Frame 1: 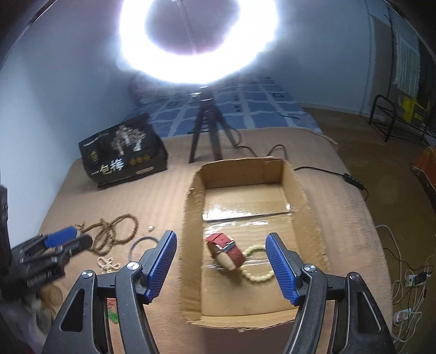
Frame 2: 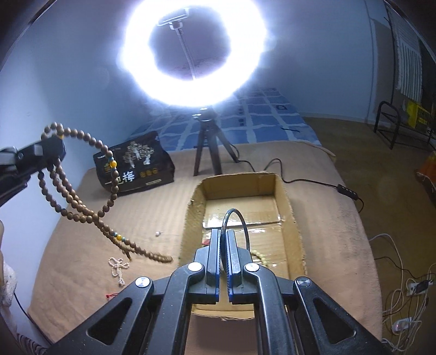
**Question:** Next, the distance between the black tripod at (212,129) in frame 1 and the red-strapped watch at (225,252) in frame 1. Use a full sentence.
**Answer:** The vector from the black tripod at (212,129) in frame 1 to the red-strapped watch at (225,252) in frame 1 has a length of 23.4 cm.

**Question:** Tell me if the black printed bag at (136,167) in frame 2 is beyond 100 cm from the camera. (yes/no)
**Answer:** no

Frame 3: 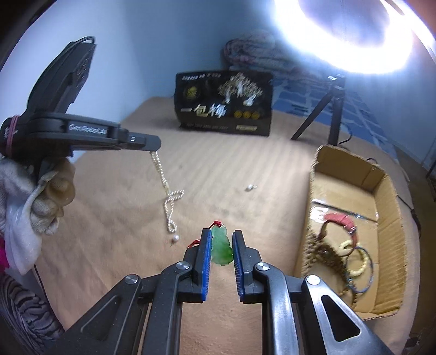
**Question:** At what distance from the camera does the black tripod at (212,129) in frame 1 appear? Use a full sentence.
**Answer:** The scene depth at the black tripod at (212,129) in frame 1 is 32.1 cm.

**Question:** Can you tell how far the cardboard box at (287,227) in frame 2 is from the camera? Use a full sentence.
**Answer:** From the lens, the cardboard box at (287,227) in frame 2 is about 27.8 cm away.

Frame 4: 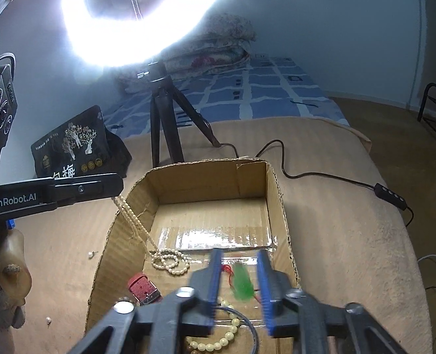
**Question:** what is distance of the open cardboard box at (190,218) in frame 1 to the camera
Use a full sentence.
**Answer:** In camera coordinates, the open cardboard box at (190,218) in frame 1 has a depth of 25.4 cm.

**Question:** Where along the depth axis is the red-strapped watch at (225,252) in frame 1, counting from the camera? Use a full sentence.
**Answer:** The red-strapped watch at (225,252) in frame 1 has a depth from the camera of 19.8 cm.

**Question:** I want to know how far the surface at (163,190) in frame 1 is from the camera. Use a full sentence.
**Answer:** The surface at (163,190) in frame 1 sits 37.2 cm from the camera.

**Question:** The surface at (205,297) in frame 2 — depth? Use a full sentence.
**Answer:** Measured from the camera, the surface at (205,297) in frame 2 is 6.6 cm away.

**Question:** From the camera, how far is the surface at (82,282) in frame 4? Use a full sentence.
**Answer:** The camera's distance to the surface at (82,282) in frame 4 comes out to 21.8 cm.

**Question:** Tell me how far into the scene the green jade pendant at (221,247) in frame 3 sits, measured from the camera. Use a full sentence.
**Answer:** Seen from the camera, the green jade pendant at (221,247) in frame 3 lies at a depth of 11.6 cm.

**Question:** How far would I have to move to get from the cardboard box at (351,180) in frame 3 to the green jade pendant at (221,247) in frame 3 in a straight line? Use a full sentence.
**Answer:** From the cardboard box at (351,180) in frame 3 to the green jade pendant at (221,247) in frame 3 it is 30.8 cm.

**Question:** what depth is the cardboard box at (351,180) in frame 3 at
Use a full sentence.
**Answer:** The picture puts the cardboard box at (351,180) in frame 3 at a depth of 26.1 cm.

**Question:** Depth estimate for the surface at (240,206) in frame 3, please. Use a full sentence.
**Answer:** The surface at (240,206) in frame 3 sits 26.3 cm from the camera.

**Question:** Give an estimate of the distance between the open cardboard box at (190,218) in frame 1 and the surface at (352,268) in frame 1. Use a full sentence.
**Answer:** Taking depth into account, the open cardboard box at (190,218) in frame 1 and the surface at (352,268) in frame 1 are 28.9 cm apart.

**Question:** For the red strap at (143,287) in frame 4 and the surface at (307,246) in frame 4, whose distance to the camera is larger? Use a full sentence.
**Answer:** Depth comparison of the red strap at (143,287) in frame 4 and the surface at (307,246) in frame 4: the farther is the surface at (307,246) in frame 4.

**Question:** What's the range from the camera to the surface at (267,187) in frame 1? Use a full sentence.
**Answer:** The camera is separated from the surface at (267,187) in frame 1 by 32.8 cm.

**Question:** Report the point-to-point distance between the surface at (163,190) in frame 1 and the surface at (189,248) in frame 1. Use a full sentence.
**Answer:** From the surface at (163,190) in frame 1 to the surface at (189,248) in frame 1 it is 19.0 cm.

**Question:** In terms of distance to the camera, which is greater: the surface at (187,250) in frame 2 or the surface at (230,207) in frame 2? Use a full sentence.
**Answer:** Given the surface at (187,250) in frame 2 and the surface at (230,207) in frame 2, the farther one from the lens is the surface at (230,207) in frame 2.

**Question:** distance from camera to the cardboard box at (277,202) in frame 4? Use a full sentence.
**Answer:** The cardboard box at (277,202) in frame 4 lies at roughly 19.6 cm from the camera.

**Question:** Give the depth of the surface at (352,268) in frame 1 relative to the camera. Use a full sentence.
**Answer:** From the lens, the surface at (352,268) in frame 1 is about 19.3 cm away.

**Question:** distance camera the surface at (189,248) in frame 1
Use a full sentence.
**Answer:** The surface at (189,248) in frame 1 lies at roughly 22.2 cm from the camera.

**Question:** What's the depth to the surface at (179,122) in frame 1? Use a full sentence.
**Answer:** The camera's distance to the surface at (179,122) in frame 1 comes out to 64.8 cm.

